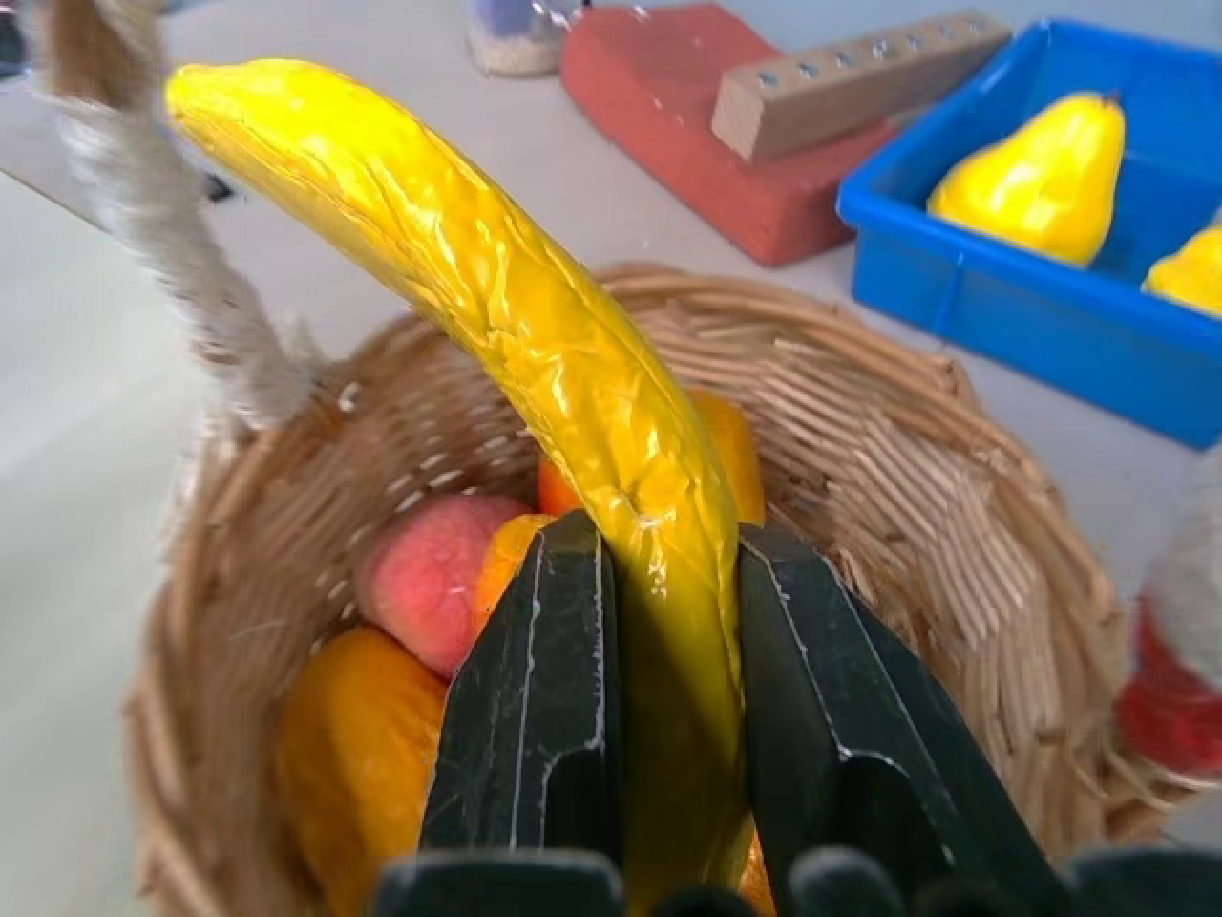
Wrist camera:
How wide is the wooden block, so I know how far to open the claw? In centimetres, please.
4.6
If you stretched a string from the banana straight to the wooden block, how long would it be? In centimetres, please.
38.4
The banana is how far from the camera? In centimetres, please.
8.8
Need depth of the wooden block from the camera. In centimetres, please.
39.2
